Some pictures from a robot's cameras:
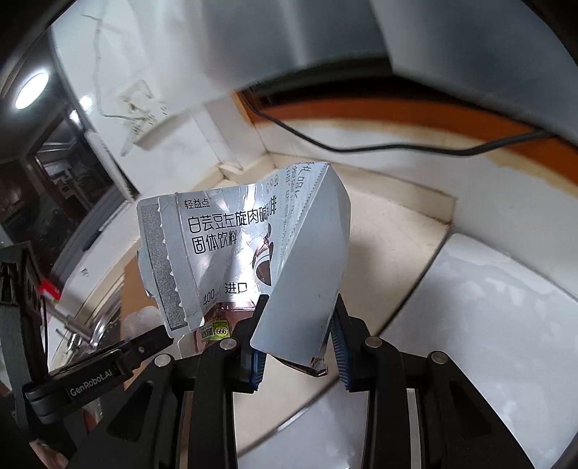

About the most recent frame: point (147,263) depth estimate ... 10 cm
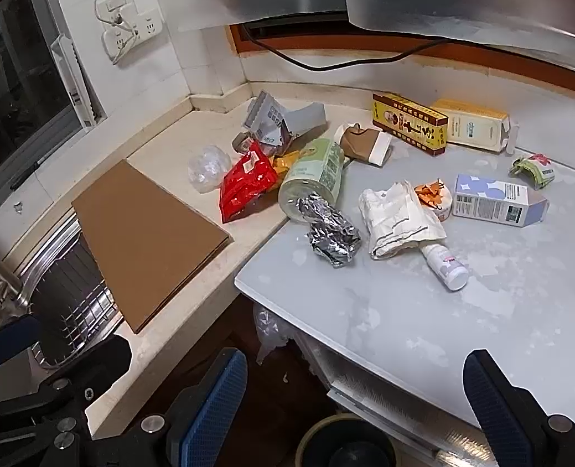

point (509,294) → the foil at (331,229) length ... 19 cm
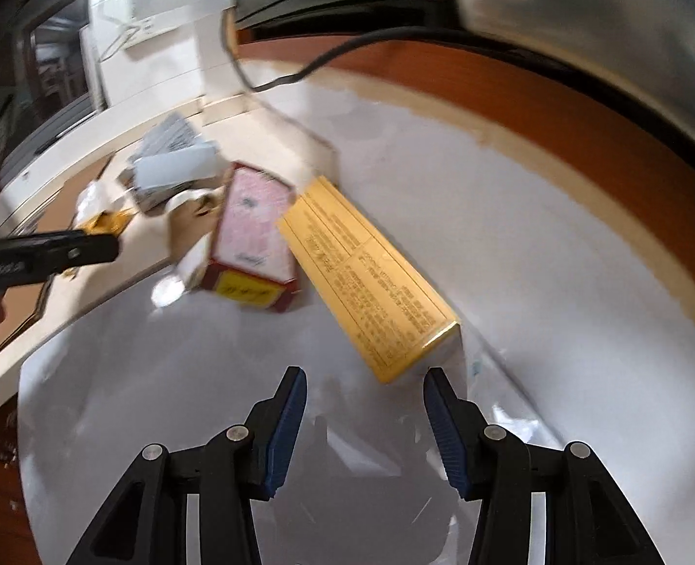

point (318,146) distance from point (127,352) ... 23 cm
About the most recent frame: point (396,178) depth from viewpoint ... 17 cm
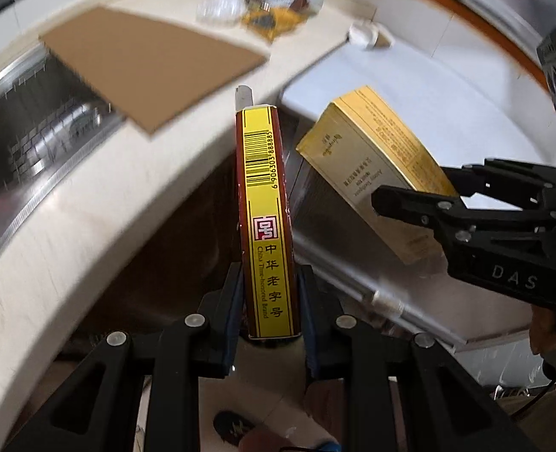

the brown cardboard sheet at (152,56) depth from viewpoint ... 23 cm
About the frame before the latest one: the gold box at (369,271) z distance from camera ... 11 cm
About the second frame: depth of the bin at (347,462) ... 80 cm
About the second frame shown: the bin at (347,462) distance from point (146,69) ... 117 cm
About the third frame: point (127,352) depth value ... 16 cm
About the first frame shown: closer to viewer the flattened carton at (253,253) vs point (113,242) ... The flattened carton at (253,253)
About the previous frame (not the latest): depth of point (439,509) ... 10 cm
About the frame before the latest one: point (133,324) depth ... 17 cm
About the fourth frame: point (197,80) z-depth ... 22 cm
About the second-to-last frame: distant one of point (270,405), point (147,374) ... Point (147,374)
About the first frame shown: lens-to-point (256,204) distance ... 15 cm
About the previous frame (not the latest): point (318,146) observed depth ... 26 cm
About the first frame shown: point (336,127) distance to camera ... 25 cm
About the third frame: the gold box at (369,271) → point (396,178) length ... 9 cm
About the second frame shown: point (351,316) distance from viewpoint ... 31 cm
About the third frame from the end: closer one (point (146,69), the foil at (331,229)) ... The foil at (331,229)
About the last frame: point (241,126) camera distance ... 14 cm
